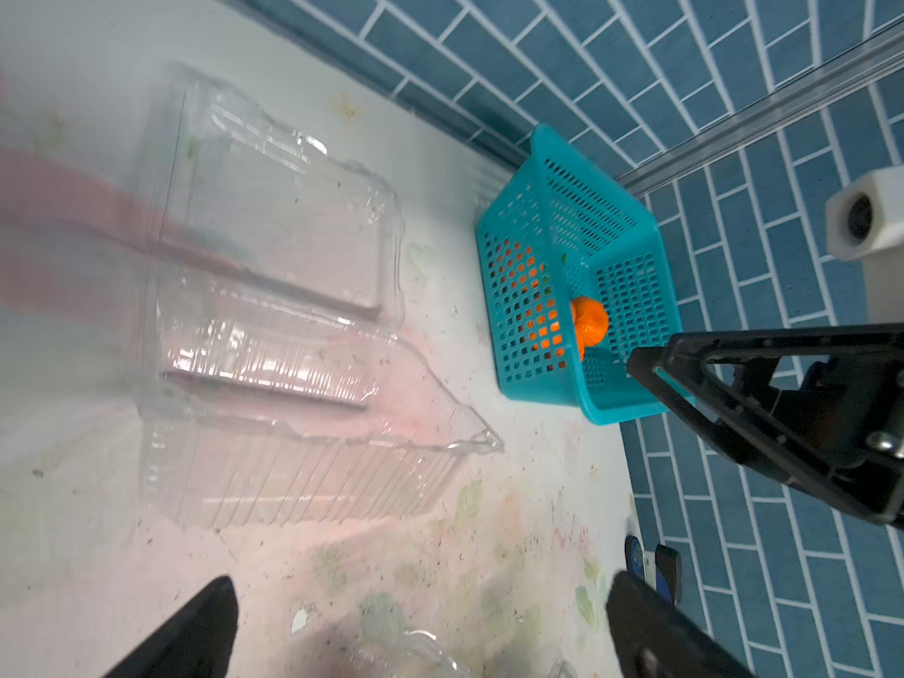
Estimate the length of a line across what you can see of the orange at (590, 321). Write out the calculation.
Actual span ≈ 6.3 cm
Edges: (585, 296), (595, 344)
Span in the image = sqrt((595 - 585)^2 + (344 - 296)^2) = 49 px
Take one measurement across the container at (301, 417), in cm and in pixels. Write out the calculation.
Actual span ≈ 27.6 cm
Edges: (301, 133), (325, 519)
Span in the image = sqrt((325 - 301)^2 + (519 - 133)^2) = 387 px
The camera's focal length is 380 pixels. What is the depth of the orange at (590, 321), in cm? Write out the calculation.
Depth = focal length * actual span / span in the image = 380 * 6.3 / 49 = 48.9 cm
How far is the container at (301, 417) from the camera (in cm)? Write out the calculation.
Depth = focal length * actual span / span in the image = 380 * 27.6 / 387 = 27.1 cm
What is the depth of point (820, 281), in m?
0.491
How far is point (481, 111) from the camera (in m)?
0.454
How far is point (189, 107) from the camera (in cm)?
25.0
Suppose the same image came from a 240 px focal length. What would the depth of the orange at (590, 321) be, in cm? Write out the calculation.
Depth = focal length * actual span / span in the image = 240 * 6.3 / 49 = 30.9 cm
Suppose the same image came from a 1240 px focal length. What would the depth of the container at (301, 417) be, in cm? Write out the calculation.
Depth = focal length * actual span / span in the image = 1240 * 27.6 / 387 = 88.4 cm
